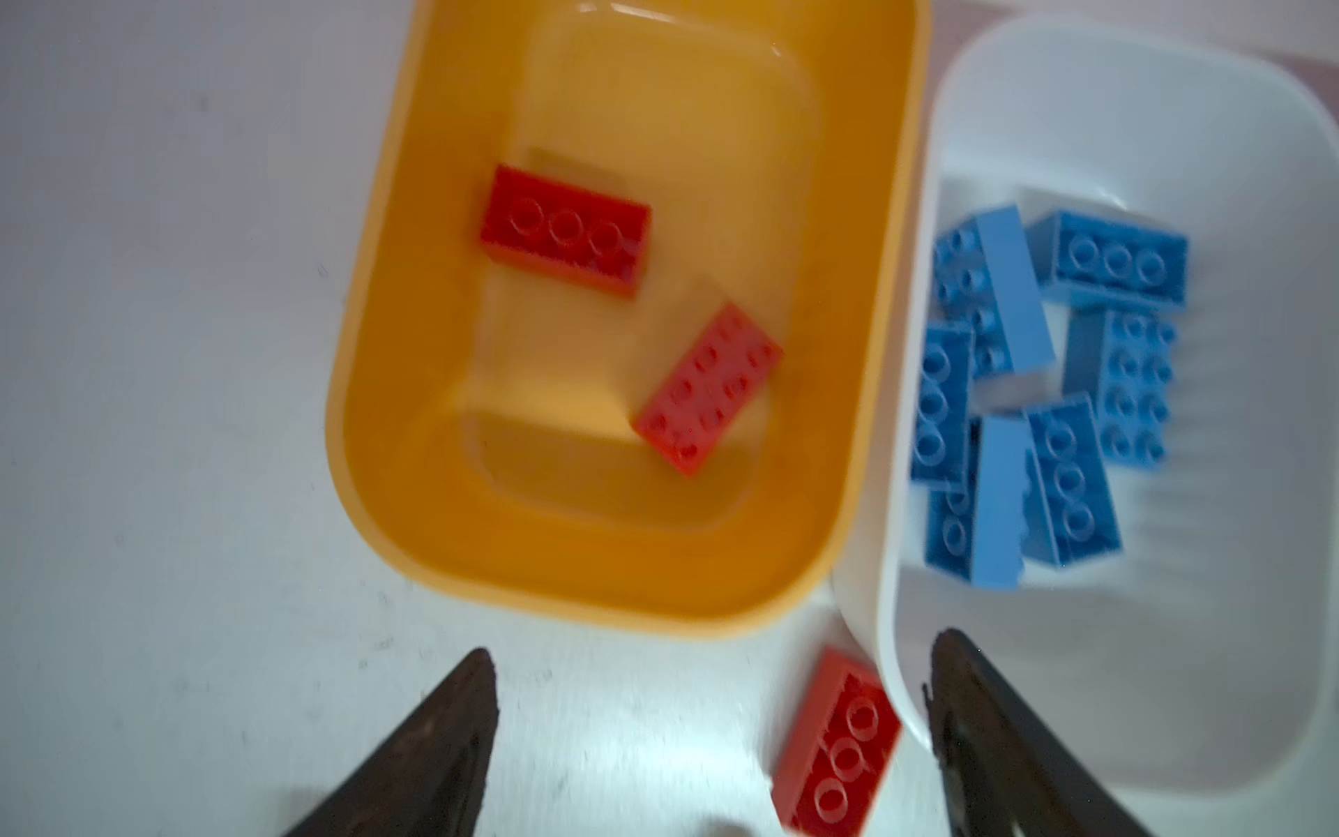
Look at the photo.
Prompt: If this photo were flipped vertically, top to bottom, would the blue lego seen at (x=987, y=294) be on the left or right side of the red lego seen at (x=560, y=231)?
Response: right

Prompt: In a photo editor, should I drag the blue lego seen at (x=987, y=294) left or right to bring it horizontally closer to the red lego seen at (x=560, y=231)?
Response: left

